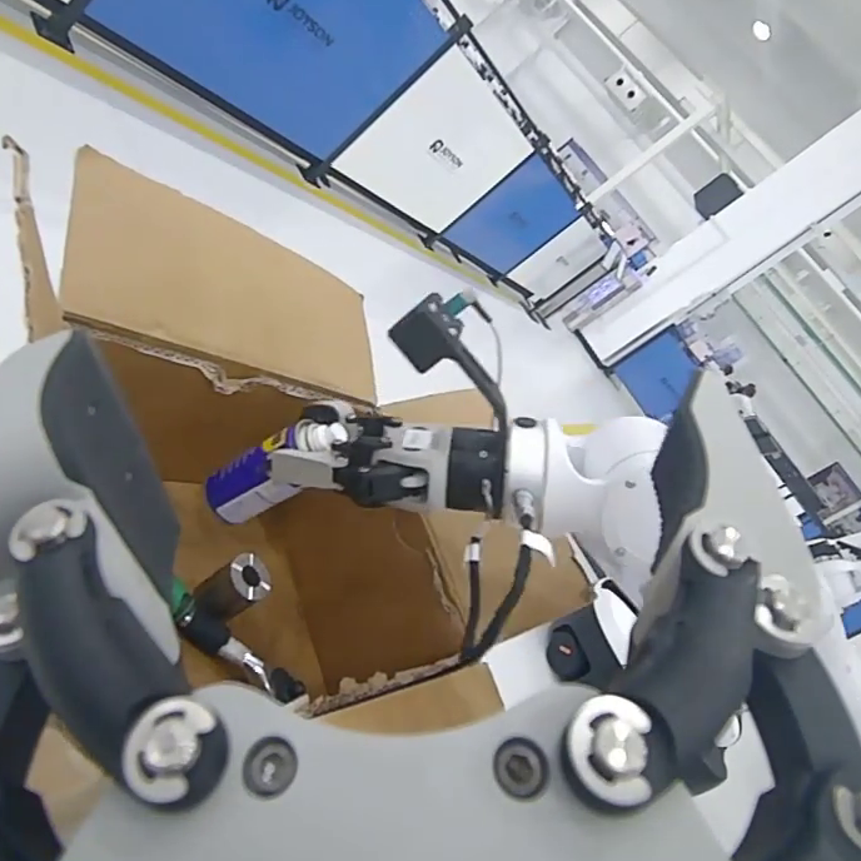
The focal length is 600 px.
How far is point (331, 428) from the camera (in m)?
0.43
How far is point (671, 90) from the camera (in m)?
6.22
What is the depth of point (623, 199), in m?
6.10
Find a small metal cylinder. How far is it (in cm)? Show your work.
Location: (240, 582)
Endpoints: (200, 609), (264, 567)
Apparent span = √((264 − 200)² + (609 − 567)²) = 77 px
Physical span ≈ 5.7 cm
Depth = focal length × physical span / apparent span = 600 × 5.7 / 77 = 44.4 cm
